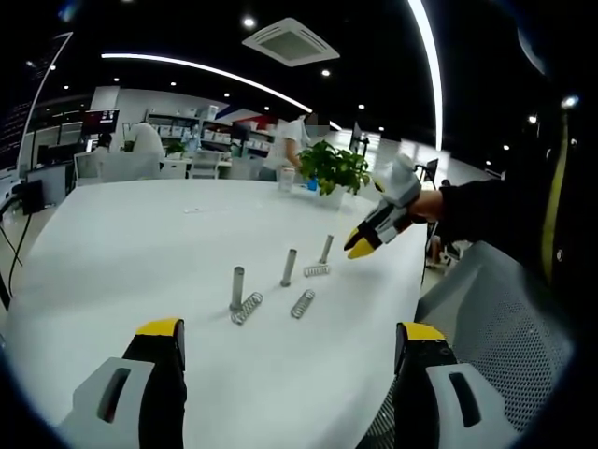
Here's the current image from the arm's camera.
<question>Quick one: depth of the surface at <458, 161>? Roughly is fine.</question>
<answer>Around 347cm.</answer>
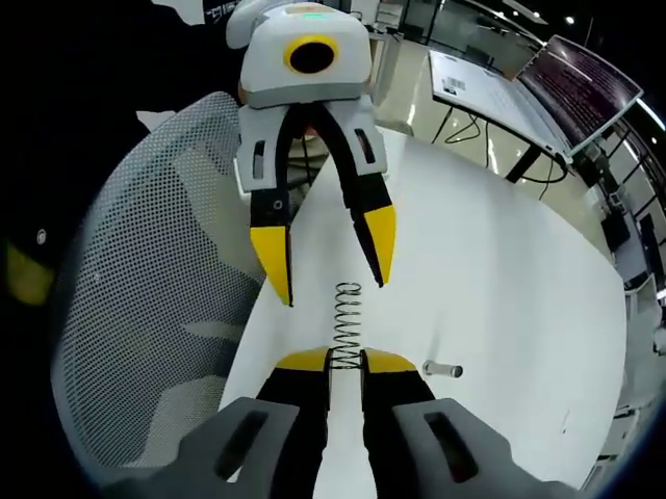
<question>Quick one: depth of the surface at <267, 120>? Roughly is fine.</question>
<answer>Around 12cm.</answer>
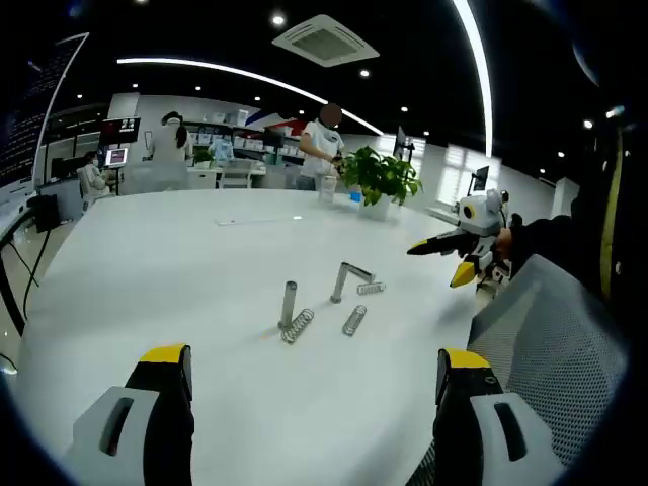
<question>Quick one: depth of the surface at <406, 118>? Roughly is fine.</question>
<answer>Around 414cm.</answer>
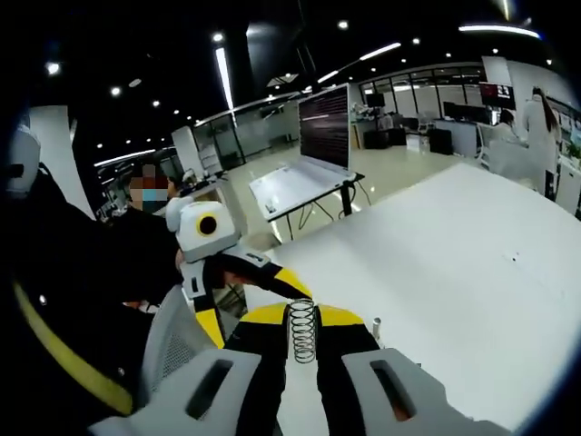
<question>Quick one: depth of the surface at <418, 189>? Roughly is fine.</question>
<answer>Around 64cm.</answer>
